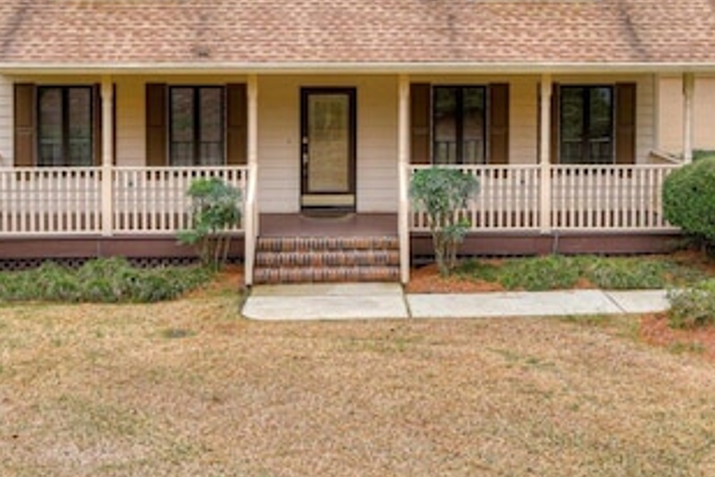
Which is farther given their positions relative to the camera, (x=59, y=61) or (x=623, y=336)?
(x=59, y=61)

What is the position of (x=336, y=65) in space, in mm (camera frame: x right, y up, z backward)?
(-268, 2269, -13175)

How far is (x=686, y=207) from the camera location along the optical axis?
12.8 m

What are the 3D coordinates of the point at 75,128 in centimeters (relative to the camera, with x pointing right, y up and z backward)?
(-408, 161, -1482)

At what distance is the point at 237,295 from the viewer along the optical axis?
12.4 meters

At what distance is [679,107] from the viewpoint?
18.8m

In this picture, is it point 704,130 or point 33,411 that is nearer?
point 33,411

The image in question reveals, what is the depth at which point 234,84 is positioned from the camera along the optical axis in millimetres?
14896

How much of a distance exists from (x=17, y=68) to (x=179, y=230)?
2923mm

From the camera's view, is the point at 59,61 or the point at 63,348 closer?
the point at 63,348

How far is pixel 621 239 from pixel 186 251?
231 inches

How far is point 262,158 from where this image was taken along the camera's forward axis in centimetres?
1525

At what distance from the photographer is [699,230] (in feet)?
41.6

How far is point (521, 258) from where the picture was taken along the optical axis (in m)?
13.6

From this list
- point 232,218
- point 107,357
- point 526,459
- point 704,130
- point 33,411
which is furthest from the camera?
point 704,130

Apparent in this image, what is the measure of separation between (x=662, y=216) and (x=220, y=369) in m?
7.04

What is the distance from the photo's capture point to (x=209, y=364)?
9.33 meters

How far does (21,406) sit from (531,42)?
8.48 meters

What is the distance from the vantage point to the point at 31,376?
358 inches

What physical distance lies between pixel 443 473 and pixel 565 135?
944 centimetres

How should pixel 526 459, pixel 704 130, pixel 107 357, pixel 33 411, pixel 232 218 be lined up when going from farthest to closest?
pixel 704 130 > pixel 232 218 > pixel 107 357 > pixel 33 411 > pixel 526 459

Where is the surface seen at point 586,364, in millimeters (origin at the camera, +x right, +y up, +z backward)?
(2077, -1136, -9116)

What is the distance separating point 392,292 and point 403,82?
117 inches
